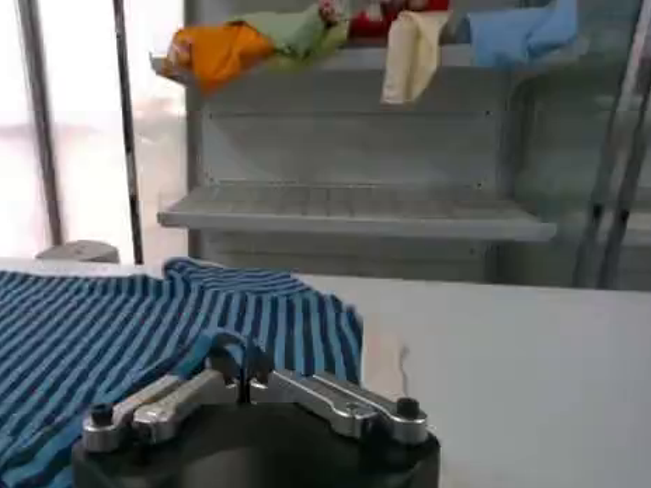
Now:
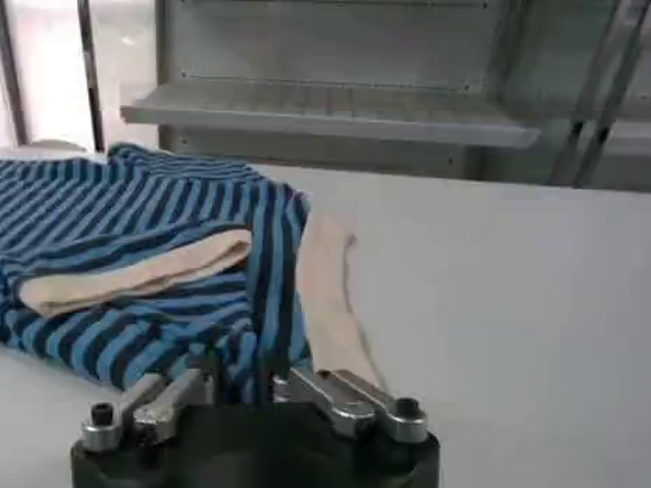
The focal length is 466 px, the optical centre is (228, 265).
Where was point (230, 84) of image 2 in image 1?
[256, 188]
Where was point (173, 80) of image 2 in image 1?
[202, 185]
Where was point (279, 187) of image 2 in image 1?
[327, 299]
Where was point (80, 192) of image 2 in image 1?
[146, 308]
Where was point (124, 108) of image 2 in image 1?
[160, 215]
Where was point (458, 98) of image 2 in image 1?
[473, 195]
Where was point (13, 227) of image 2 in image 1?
[92, 344]
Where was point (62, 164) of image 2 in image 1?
[124, 280]
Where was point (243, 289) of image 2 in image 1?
hidden
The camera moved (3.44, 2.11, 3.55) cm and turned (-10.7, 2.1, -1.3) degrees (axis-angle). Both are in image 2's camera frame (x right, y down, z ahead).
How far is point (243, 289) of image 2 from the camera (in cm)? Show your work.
In image 1: hidden, so can't triangulate
Depth ≈ 30.0 cm
